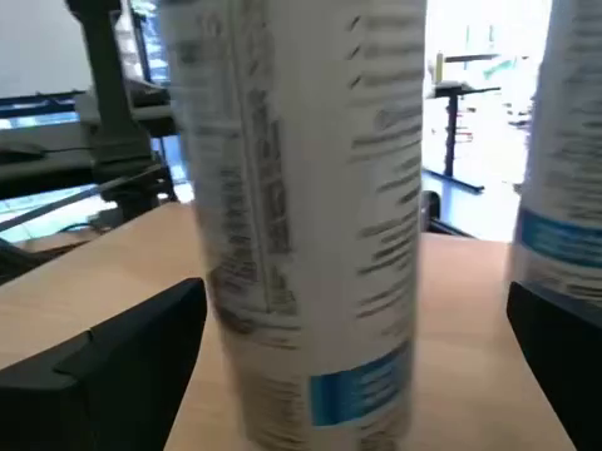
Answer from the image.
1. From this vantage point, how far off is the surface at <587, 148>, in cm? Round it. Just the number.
14
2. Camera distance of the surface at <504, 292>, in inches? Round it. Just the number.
8
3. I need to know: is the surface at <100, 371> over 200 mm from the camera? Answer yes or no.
no
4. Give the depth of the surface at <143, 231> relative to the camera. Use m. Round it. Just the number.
0.30
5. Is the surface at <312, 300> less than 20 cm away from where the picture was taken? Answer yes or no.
yes
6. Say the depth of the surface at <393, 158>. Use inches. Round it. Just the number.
3
